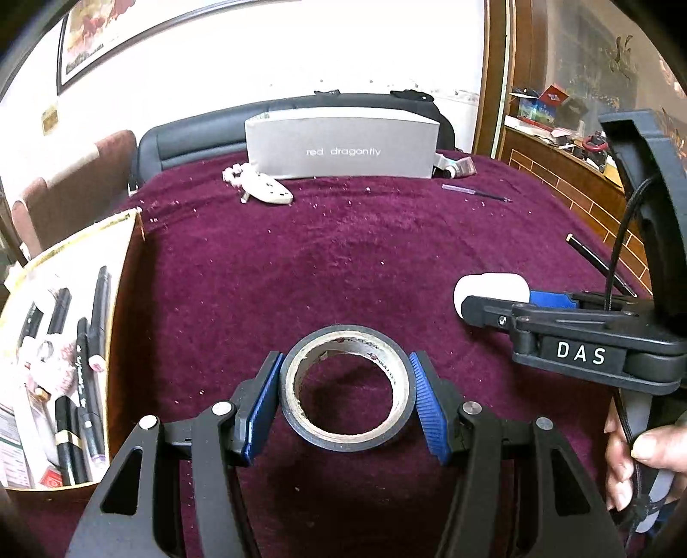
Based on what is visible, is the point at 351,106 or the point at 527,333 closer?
the point at 527,333

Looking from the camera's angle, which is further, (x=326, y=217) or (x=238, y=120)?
(x=238, y=120)

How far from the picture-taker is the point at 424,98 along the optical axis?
3.897 ft

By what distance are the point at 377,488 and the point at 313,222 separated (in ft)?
0.83

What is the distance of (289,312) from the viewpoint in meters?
0.19

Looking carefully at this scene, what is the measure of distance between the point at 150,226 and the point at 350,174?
11.96 inches

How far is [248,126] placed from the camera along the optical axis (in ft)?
0.99

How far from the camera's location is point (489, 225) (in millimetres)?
290

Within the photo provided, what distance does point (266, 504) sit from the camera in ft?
0.31

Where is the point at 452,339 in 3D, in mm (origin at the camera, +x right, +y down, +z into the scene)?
(75, 34, 170)

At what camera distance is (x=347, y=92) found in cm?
123.1

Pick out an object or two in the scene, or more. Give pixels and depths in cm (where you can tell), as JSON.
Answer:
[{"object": "black stick", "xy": [597, 264]}, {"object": "black tape roll", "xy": [343, 435]}, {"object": "white key fob", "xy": [266, 191], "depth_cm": 30.1}, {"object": "maroon cloth", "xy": [343, 266], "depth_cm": 22.5}, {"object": "grey shoebox", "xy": [343, 148], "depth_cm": 34.0}, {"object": "open wooden box", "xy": [120, 298], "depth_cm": 14.9}]

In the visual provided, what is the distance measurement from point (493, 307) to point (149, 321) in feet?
0.82

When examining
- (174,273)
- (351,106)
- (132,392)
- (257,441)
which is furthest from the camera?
(351,106)

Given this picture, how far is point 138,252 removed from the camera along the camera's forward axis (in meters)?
0.23

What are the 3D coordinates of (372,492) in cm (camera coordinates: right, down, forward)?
(1.4, 9.9, 10.1)

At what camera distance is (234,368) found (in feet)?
0.50

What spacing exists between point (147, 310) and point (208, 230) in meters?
0.13
